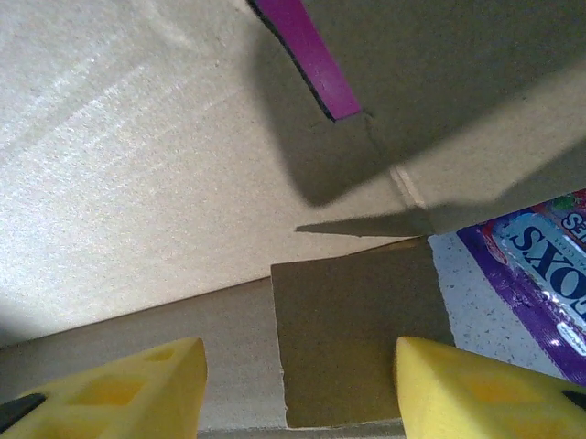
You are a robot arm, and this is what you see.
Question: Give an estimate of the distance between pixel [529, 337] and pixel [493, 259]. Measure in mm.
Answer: roughly 61 mm

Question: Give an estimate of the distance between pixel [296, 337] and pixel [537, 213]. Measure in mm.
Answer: roughly 241 mm

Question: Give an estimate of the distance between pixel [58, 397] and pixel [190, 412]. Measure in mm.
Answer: roughly 29 mm

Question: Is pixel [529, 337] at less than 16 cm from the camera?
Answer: no

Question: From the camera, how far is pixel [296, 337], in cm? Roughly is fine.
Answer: roughly 9 cm

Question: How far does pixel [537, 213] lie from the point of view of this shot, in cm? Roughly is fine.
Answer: roughly 26 cm

